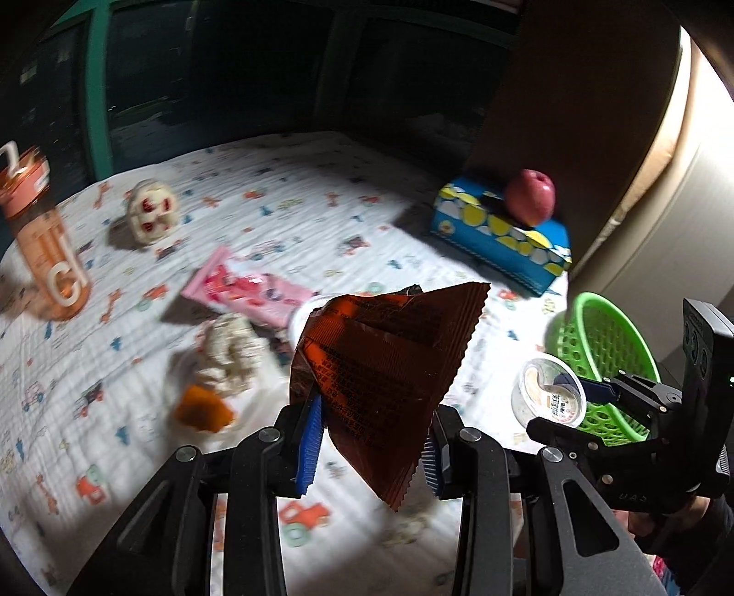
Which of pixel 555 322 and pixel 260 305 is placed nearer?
pixel 260 305

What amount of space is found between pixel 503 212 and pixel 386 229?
0.614 ft

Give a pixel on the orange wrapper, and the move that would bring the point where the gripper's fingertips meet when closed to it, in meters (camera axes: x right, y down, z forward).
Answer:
[385,385], offset (0.007, -0.010, -0.037)

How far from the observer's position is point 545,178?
0.327 meters

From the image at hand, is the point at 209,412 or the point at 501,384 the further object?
the point at 501,384

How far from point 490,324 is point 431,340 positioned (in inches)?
11.16

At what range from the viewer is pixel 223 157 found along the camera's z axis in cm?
48.3

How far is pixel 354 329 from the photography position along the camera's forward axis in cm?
11.0

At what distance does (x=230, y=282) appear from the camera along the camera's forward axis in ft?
0.859

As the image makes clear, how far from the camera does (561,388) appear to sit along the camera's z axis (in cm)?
18.0

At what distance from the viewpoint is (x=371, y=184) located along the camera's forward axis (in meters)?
0.524

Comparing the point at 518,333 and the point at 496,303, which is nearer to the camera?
the point at 518,333

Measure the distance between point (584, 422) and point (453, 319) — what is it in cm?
34.3

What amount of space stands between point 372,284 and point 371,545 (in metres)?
0.280

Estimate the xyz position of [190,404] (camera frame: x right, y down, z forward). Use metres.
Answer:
(-0.139, 0.073, 0.184)

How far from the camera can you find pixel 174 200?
302 mm

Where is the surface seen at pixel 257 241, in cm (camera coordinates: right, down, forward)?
(-14.6, -9.4, 35.1)

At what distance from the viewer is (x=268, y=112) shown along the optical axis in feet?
1.778
